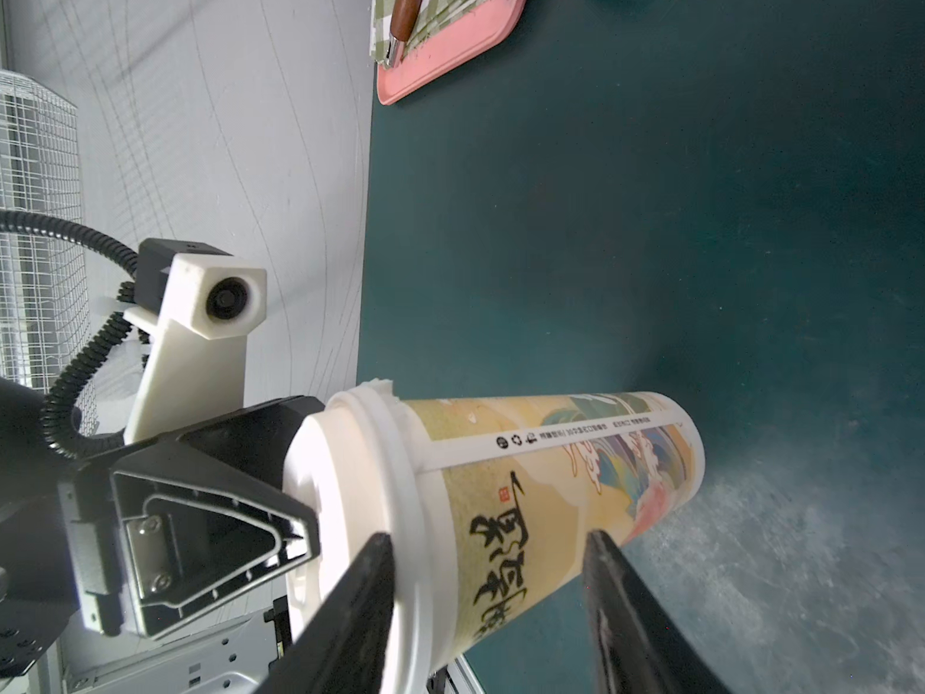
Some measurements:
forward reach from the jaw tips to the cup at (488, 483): 2.7 centimeters.
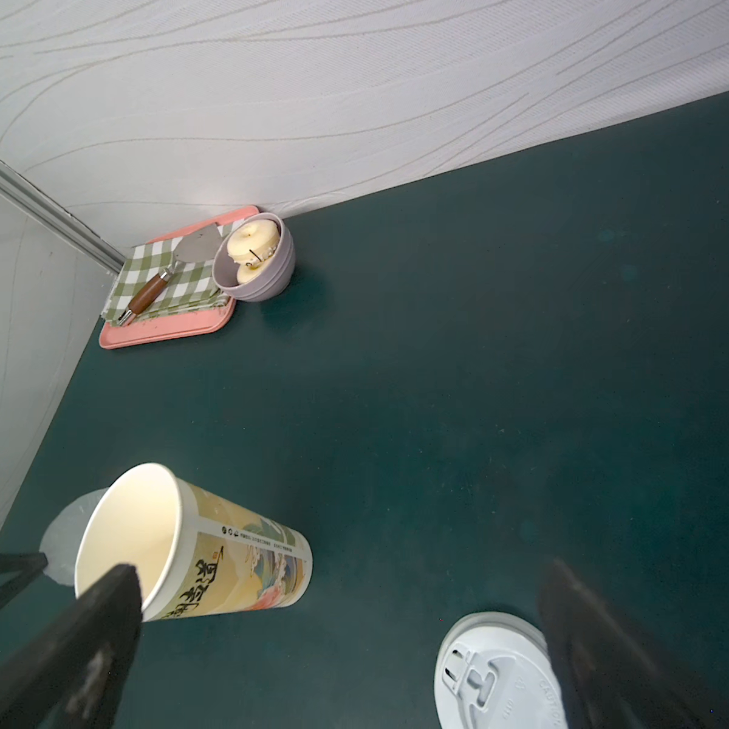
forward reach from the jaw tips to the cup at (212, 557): 11.4 centimeters.
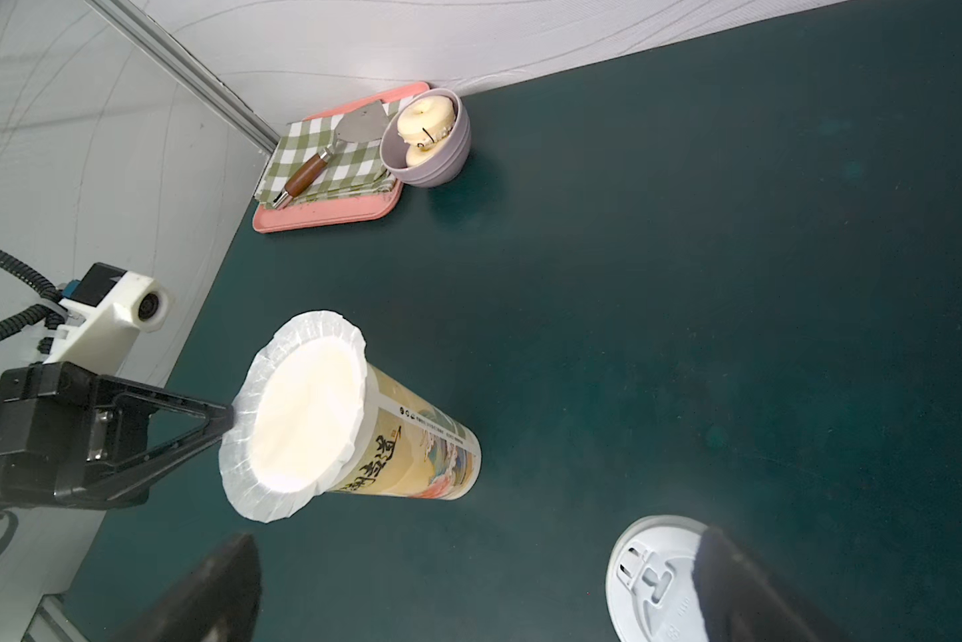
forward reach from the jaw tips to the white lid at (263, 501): 11.2 centimeters.
